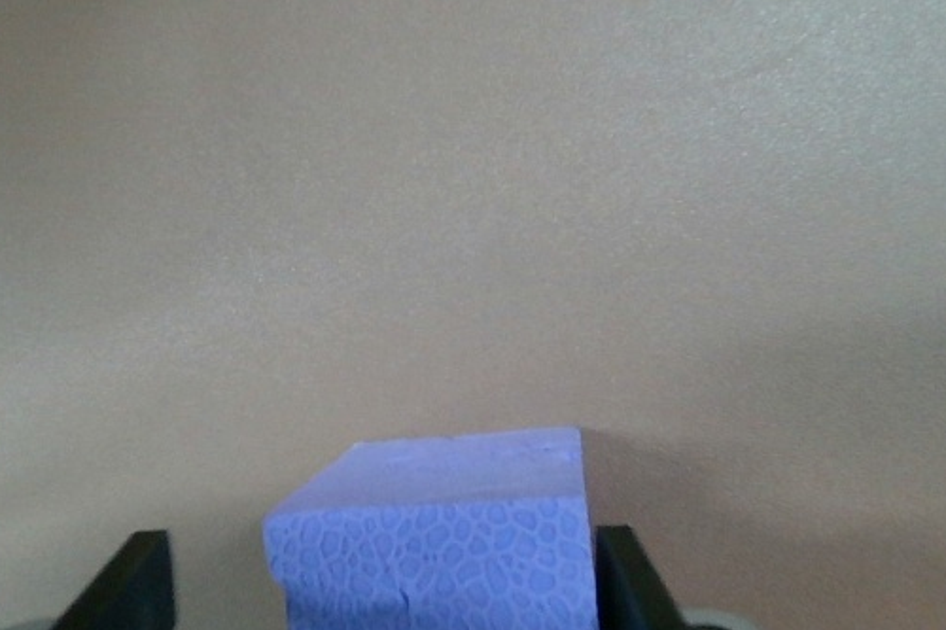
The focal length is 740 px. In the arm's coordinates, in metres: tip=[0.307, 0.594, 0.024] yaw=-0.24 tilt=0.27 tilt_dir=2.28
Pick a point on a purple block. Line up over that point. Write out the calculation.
Purple block: at (432, 562)
Where the gripper would land: (385, 540)
Offset right in the picture ~ 0.017 m
Offset up in the picture ~ 0.006 m (measured in the arm's xy plane; from this camera angle, the point appears below the landing spot)
Picture right, in the arm's axes = (cos(yaw), sin(yaw)) = (cos(-0.24), sin(-0.24)) = (0.971, -0.238)
Picture up, in the arm's axes = (-sin(yaw), cos(yaw)) = (0.238, 0.971)
Move = offset right * picture right + offset up * picture up = 0.017 * (0.971, -0.238) + 0.006 * (0.238, 0.971) = (0.018, 0.002) m
Goal = tip + move = (0.307, 0.594) + (0.018, 0.002) = (0.325, 0.596) m
Length of the move = sqrt(0.018**2 + 0.002**2) = 0.018 m
Lined up already (within 0.02 m)? 0.018 < 0.02, so yes
